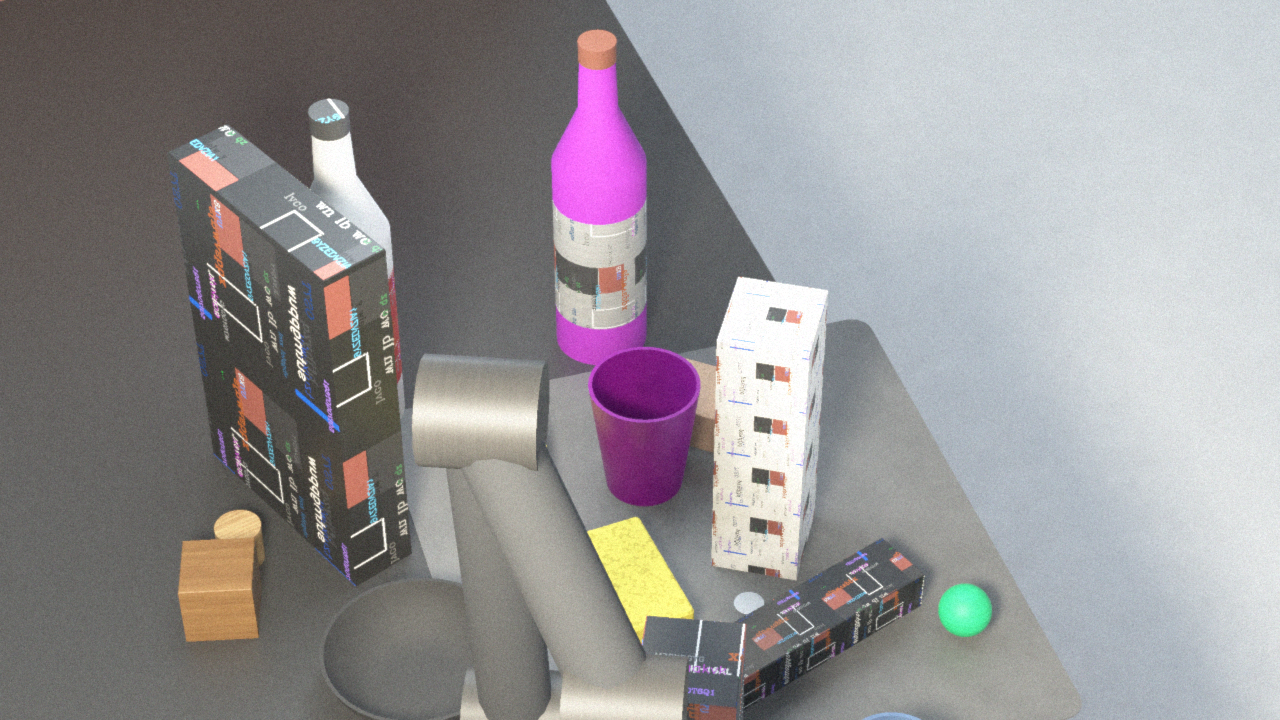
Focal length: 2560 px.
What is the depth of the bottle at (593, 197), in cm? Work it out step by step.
Real size ~ 7.4 cm
Opposite edges: (552, 197), (645, 197)
Size in the image = 645 - 552 = 93 px
Depth = focal length * real size / size in the image = 2560 * 7.4 / 93 = 203.7 cm
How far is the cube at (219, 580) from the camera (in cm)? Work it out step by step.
Real size ~ 7.4 cm
Opposite edges: (217, 539), (222, 639)
Size in the image = sqrt((222 - 217)**2 + (639 - 539)**2) = 100 px
Depth = focal length * real size / size in the image = 2560 * 7.4 / 100 = 189.4 cm
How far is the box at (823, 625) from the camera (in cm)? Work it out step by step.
Real size ~ 5.7 cm
Opposite edges: (800, 585), (839, 652)
Size in the image = sqrt((839 - 800)**2 + (652 - 585)**2) = 78 px
Depth = focal length * real size / size in the image = 2560 * 5.7 / 78 = 187.1 cm
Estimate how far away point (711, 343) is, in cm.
216.6
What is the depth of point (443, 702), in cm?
186.3
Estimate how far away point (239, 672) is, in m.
1.892
